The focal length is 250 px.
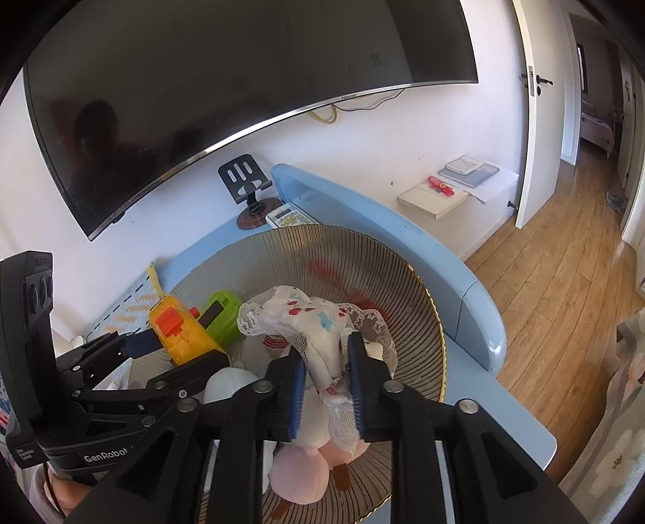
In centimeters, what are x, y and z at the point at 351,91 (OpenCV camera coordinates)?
(4.0, -31.6, 34.0)

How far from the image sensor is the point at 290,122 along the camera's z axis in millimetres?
415

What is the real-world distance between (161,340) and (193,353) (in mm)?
31

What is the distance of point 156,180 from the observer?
0.881 ft

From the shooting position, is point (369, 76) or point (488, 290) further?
point (488, 290)

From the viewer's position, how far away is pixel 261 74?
0.262 metres

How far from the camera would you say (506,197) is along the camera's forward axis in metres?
1.137

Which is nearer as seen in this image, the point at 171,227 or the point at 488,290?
the point at 171,227

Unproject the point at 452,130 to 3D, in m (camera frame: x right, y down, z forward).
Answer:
(0.408, -0.476, 0.639)

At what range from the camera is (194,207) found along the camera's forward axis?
41.1cm

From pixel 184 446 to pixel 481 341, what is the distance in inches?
7.64

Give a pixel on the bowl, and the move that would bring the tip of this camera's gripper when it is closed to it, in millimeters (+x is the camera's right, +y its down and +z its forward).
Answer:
(403, 282), offset (54, -31, 47)

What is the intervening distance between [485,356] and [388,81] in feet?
1.560

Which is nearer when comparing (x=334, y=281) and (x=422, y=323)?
(x=422, y=323)

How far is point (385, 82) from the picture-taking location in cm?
35.4

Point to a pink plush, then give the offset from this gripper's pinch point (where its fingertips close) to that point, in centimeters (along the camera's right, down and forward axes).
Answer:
[298, 472], offset (-1.5, 5.8, -3.8)

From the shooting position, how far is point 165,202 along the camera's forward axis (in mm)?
375

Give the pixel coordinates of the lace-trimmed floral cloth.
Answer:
[311,323]

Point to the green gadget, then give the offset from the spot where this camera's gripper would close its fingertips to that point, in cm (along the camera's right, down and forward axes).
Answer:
(227, 312), offset (-9.4, -0.3, 8.6)

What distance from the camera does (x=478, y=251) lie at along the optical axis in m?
1.173

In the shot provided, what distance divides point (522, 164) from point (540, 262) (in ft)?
2.009

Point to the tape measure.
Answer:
(182,335)
